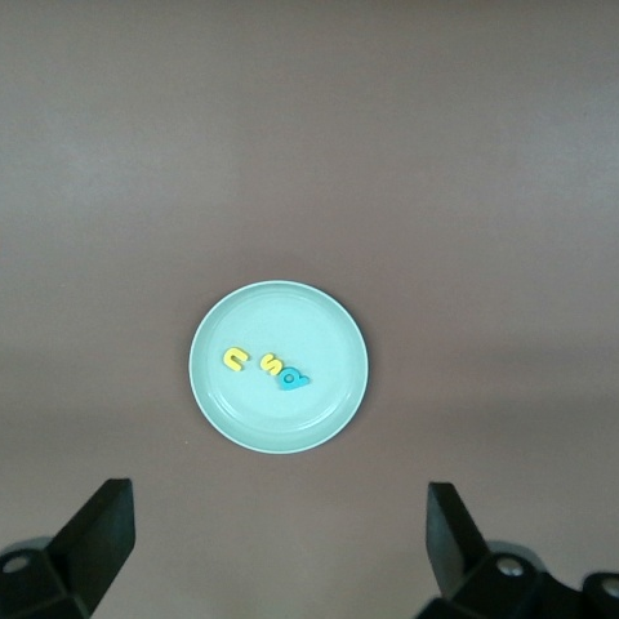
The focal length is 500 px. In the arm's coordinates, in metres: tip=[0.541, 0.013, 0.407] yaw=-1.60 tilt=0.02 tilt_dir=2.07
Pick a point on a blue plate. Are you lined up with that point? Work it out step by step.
Blue plate: pixel (290, 412)
Where the gripper would land: (311, 319)
Gap right in the image ≈ -0.025 m
Gap up in the image ≈ -0.109 m
Image right, in the arm's axes = (cos(yaw), sin(yaw)) = (cos(-1.60), sin(-1.60)) = (-0.029, -1.000)
Image up, in the arm's axes = (-sin(yaw), cos(yaw)) = (1.000, -0.029)
Move = gap right * image right + gap up * image up = -0.025 * (-0.029, -1.000) + (-0.109) * (1.000, -0.029) = (-0.108, 0.028) m
Target = tip + move = (0.541, 0.013) + (-0.108, 0.028) = (0.433, 0.041) m
Distance to move = sqrt((-0.108)^2 + 0.028^2) = 0.112 m
Lined up (within 0.02 m)? 0.112 >= 0.02, so no
